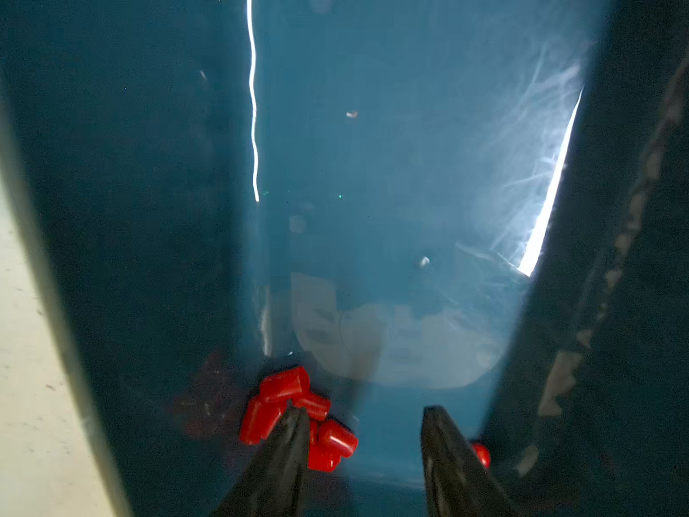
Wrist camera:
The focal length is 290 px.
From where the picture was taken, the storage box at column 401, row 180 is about 104 millimetres away.
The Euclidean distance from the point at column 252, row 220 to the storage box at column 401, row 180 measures 61 millimetres.
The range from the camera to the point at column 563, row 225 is 99 millimetres.
